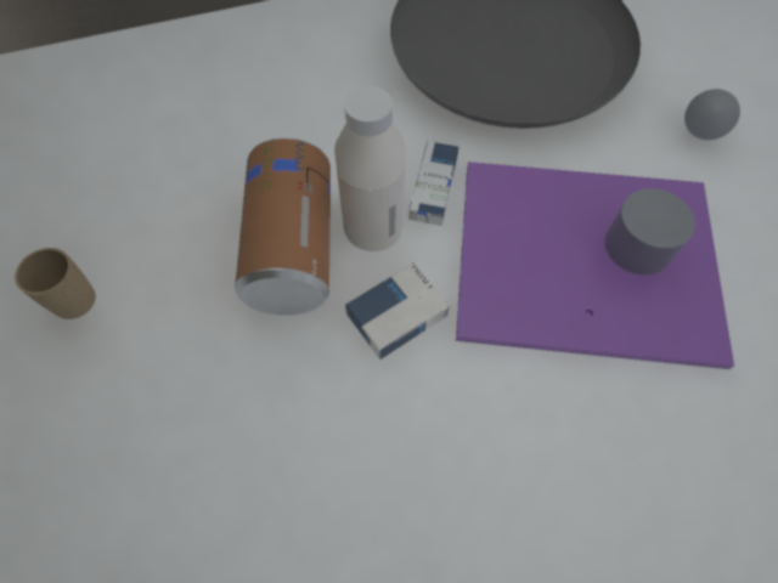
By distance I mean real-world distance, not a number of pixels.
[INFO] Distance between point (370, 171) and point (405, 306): 10.2 centimeters
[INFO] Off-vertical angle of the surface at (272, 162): 79 degrees
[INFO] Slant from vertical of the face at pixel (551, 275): 90 degrees
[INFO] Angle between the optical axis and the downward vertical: 28 degrees
